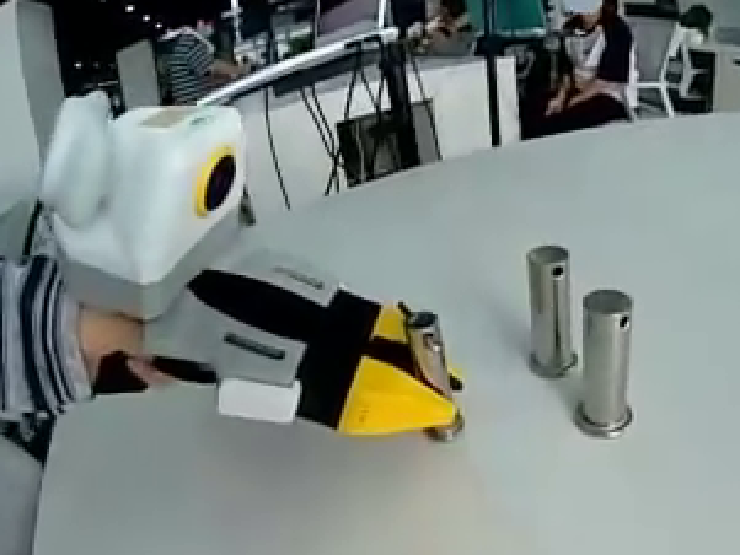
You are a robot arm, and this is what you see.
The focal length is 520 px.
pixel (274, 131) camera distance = 79.8 inches
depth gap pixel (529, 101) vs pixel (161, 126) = 83.0 inches
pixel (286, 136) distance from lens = 80.5 inches
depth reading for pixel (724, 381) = 8.2 inches
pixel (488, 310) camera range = 12.5 inches
